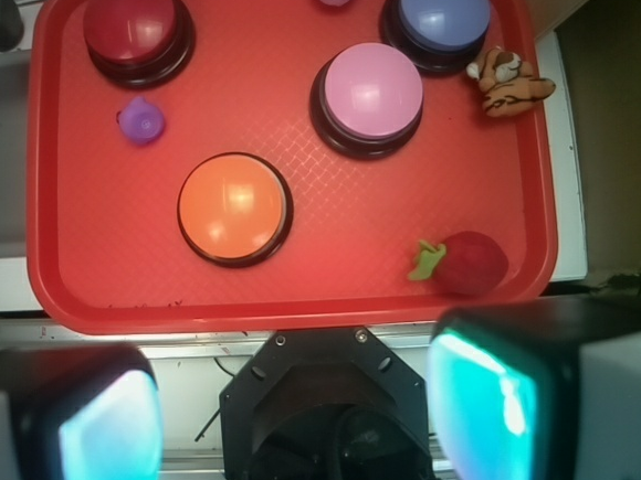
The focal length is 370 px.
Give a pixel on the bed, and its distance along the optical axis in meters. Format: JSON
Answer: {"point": null, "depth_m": null}
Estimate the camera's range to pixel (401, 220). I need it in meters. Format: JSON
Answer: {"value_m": 0.289}
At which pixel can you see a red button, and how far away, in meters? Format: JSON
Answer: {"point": [132, 23], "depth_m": 0.245}
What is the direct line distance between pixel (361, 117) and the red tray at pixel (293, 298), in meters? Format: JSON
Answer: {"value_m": 0.142}
